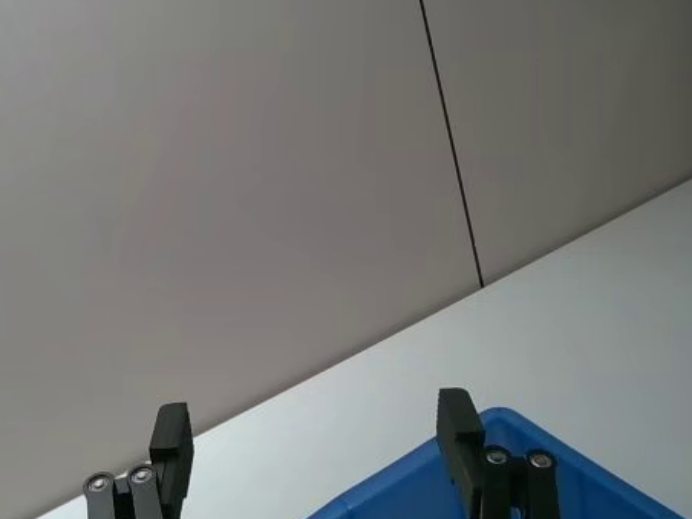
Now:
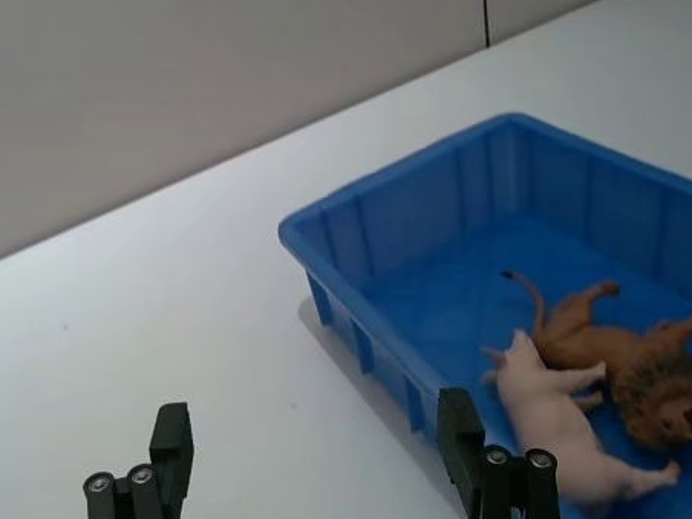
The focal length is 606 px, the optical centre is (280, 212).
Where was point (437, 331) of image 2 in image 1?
out of view
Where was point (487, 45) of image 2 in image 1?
[481, 284]
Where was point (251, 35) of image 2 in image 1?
[253, 299]
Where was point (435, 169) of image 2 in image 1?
[429, 476]
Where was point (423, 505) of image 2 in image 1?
out of view
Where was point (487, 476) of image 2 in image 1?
on the gripper
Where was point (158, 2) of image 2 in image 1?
[164, 278]
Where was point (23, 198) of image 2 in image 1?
[28, 472]
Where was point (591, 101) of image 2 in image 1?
[587, 359]
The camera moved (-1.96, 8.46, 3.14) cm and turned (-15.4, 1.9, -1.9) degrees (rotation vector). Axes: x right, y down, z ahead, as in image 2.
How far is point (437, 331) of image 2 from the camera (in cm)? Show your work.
Match in image 1: out of view, so can't triangulate
Estimated depth ≈ 33.6 cm
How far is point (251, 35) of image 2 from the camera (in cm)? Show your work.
Match in image 1: (253, 299)
Lens distortion: small
With the camera's turn undone = (253, 299) rotated by (15.4, -1.9, 1.9) degrees = (233, 134)
Parallax in y = 134 − 35 = 99 px
Pixels from centre = 134 − 212 = -78 px
Depth = (focal length × move down − pixels from centre × move ahead) / parallax = (606 × 8.46 − (-78) × 3.14) / 99 = (5126.76 − (-244.92)) / 99 = 5371.68 / 99 = 54.3 cm
